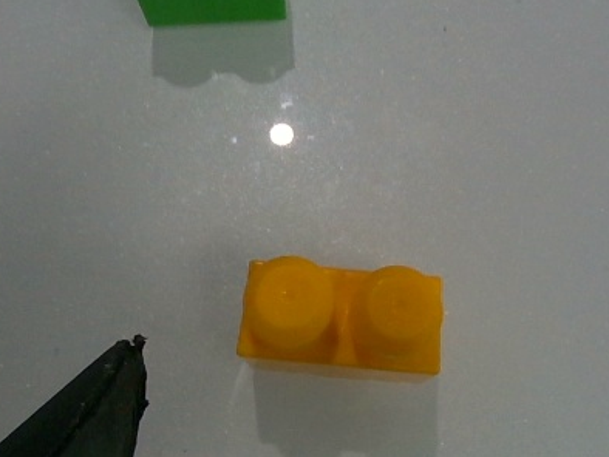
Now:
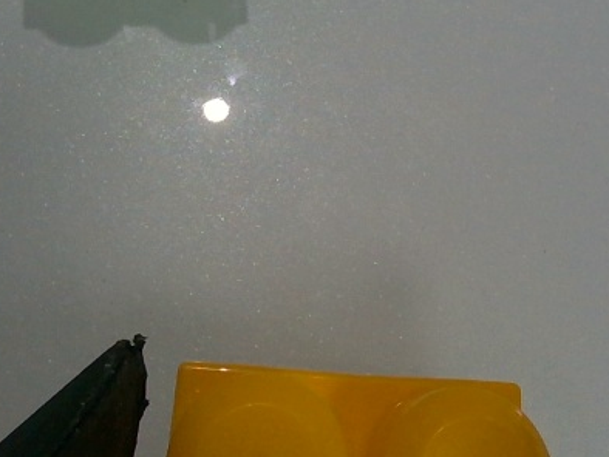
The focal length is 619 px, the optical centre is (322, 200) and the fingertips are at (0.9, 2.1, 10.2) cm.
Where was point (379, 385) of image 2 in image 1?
[355, 270]
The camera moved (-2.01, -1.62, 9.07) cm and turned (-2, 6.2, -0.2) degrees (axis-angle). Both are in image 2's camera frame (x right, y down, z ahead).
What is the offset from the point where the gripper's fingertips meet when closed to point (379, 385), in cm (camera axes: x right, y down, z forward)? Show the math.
Match in image 1: (355, 270)
Lens distortion: small
With the camera's turn undone = (355, 270) rotated by (2, -6.2, 0.2) degrees = (288, 248)
Disparity in y = 248 - 385 = -137 px
Pixels from centre = 248 - 200 = 48 px
Depth = (focal length * move down - pixels from centre * move ahead) / disparity = (619 * (-1.62) - 48 * 9.07) / (-137) = (-1002.78 - 435.36) / (-137) = -1438.14 / (-137) = 10.5 cm
Right of the camera = (x - centre x) * depth / focal length = (379 - 322) * 10.5 / 619 = 1.0 cm
Down from the camera = (y - centre y) * depth / focal length = (385 - 200) * 10.5 / 619 = 3.1 cm
From the fingertips = (right, down, depth) - fingertips = (1.0, 3.1, 10.5) - (0.9, 2.1, 10.2) = (0.1, 1.0, 0.3) cm
Would the fingertips close on that exact spot? maybe
